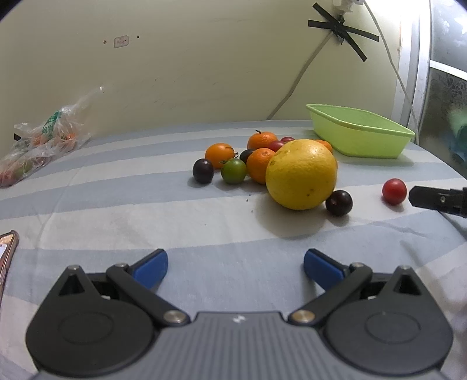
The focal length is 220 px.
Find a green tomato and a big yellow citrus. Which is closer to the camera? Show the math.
Green tomato: at (234, 170), depth: about 22.7 cm
Big yellow citrus: at (301, 174), depth: about 16.6 cm
Compare the depths: 16.6 < 22.7
Answer: big yellow citrus
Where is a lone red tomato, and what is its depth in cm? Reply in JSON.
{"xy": [394, 191], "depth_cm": 19.6}
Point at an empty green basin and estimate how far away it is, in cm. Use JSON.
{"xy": [359, 131], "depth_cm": 26.4}
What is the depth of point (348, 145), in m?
0.29
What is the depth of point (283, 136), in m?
0.38
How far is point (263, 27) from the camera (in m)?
0.36
